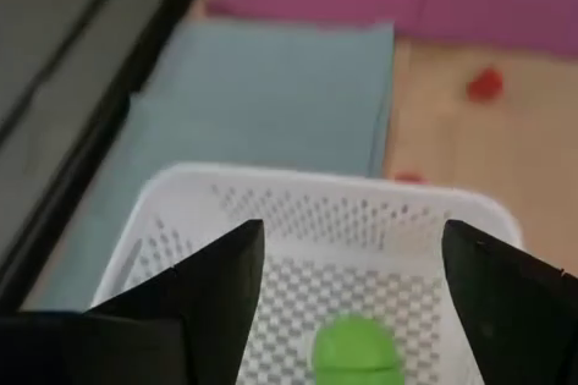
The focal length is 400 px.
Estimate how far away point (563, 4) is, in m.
0.365
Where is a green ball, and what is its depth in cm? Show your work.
Pixel: (356, 359)
Endpoints: (313, 350), (396, 350)
Apparent span = 396 - 313 = 83 px
Real span: about 4.3 cm
Distance from the camera = focal length * real span / apparent span = 400 * 4.3 / 83 = 20.7 cm
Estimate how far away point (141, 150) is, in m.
0.333
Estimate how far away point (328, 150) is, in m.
0.313
